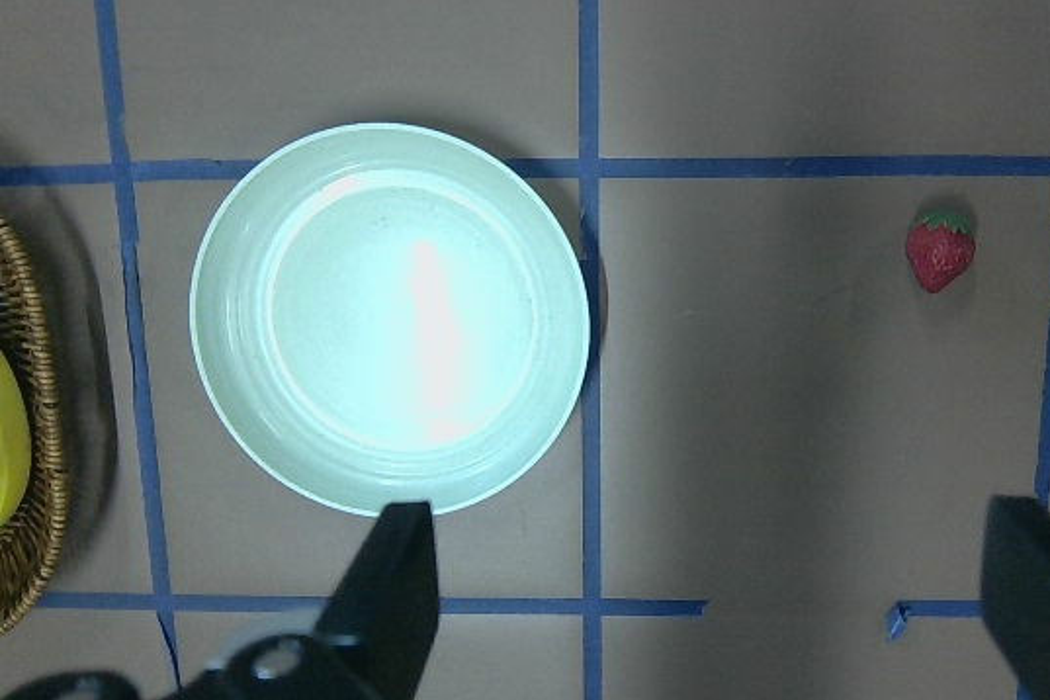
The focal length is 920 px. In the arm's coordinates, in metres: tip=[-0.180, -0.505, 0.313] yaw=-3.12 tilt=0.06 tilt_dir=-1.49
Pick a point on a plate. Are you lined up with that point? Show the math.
Plate: at (393, 327)
Going straight down, the gripper lands at: (680, 294)
Error right in the picture ~ -0.146 m
Error up in the picture ~ -0.015 m
Picture right, in the arm's axes = (cos(yaw), sin(yaw)) = (cos(-3.12), sin(-3.12)) = (-1.000, -0.022)
Picture up, in the arm's axes = (-sin(yaw), cos(yaw)) = (0.022, -1.000)
Move = error right * picture right + error up * picture up = -0.146 * (-1.000, -0.022) + (-0.015) * (0.022, -1.000) = (0.146, 0.018) m
Goal = tip + move = (-0.180, -0.505) + (0.146, 0.018) = (-0.034, -0.487) m
Length of the move = sqrt(0.146**2 + 0.018**2) = 0.147 m
Lined up (within 0.02 m)? 0.147 >= 0.02, so no
